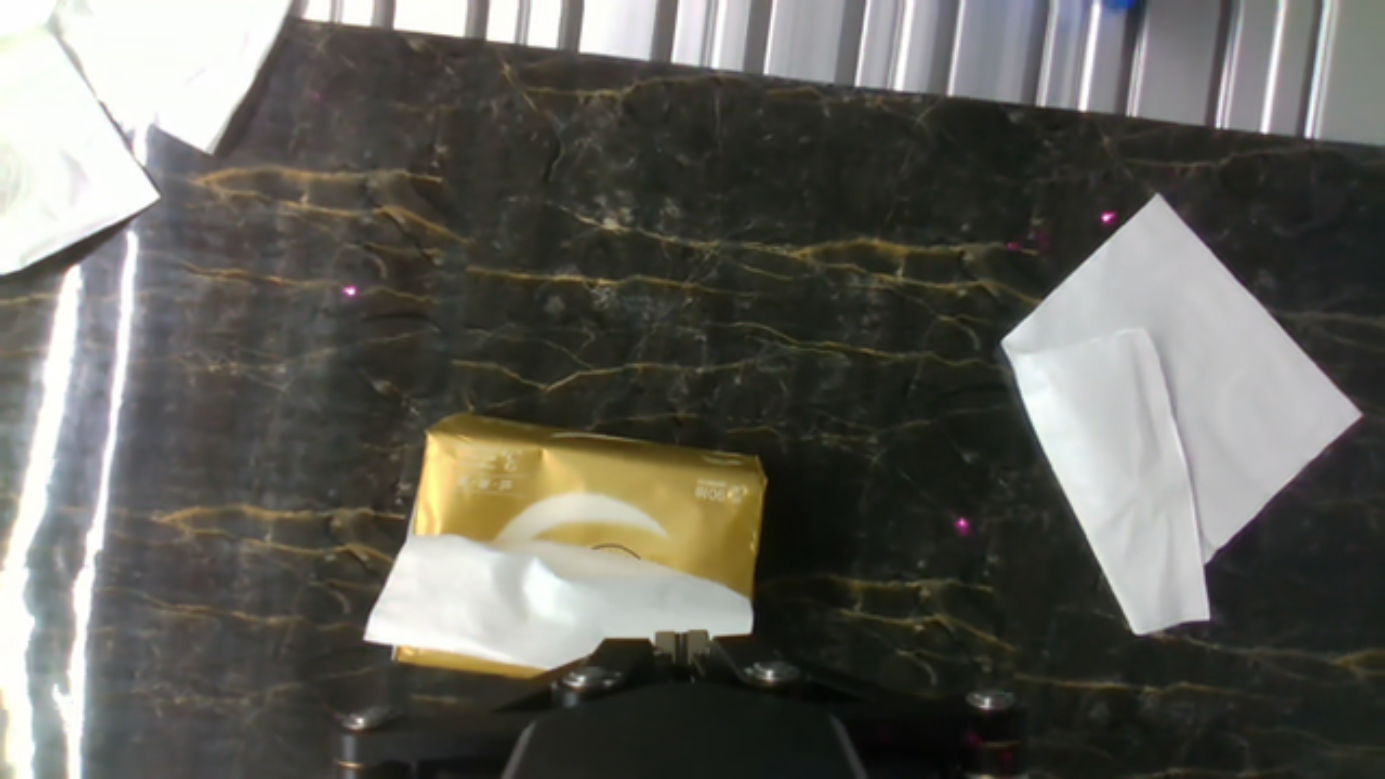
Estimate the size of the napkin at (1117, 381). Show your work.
Physical size ≈ 12.9 cm
Edge pixels: (1044, 302), (1247, 521)
Size in the image = √((1247 − 1044)² + (521 − 302)²) = 299 px
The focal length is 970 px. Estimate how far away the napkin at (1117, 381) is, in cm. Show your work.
Depth = focal length × physical size ÷ size in the image = 970 × 12.9 ÷ 299 = 41.8 cm
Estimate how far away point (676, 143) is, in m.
0.423
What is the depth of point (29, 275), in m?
0.426
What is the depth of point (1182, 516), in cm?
42.5
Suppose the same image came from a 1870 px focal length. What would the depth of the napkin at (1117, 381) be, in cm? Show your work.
Depth = focal length × physical size ÷ size in the image = 1870 × 12.9 ÷ 299 = 80.7 cm
